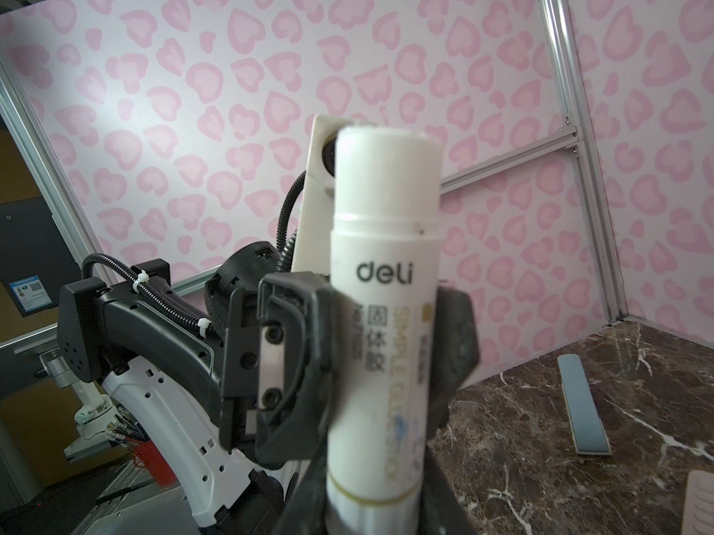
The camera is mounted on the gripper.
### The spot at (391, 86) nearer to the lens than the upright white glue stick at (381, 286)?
No.

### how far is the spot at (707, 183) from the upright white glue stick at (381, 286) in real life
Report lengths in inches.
Around 27 inches, point to point.

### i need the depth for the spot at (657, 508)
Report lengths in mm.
The spot at (657, 508) sits about 311 millimeters away.

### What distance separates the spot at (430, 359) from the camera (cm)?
Somewhere near 6 centimeters.

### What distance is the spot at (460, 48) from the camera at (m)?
About 0.62 meters.

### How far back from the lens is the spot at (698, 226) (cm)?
47 centimeters or so.

